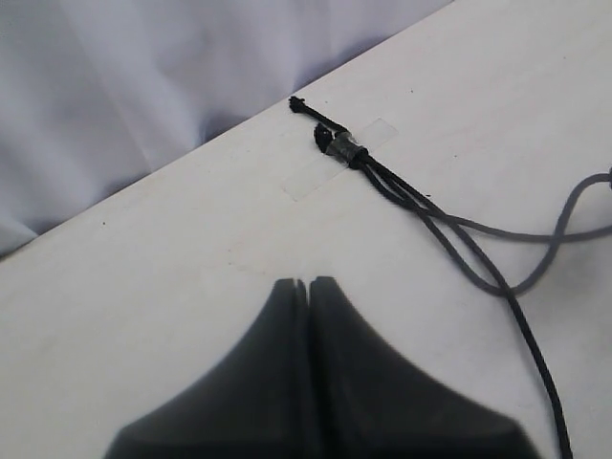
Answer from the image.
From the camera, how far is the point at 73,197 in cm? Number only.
49.1
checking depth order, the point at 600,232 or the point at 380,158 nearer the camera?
point at 600,232
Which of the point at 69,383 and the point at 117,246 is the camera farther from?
point at 117,246
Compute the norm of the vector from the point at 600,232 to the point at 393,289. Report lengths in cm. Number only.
19.1
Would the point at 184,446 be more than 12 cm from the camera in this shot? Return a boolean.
False
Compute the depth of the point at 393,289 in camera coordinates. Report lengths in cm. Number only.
41.6
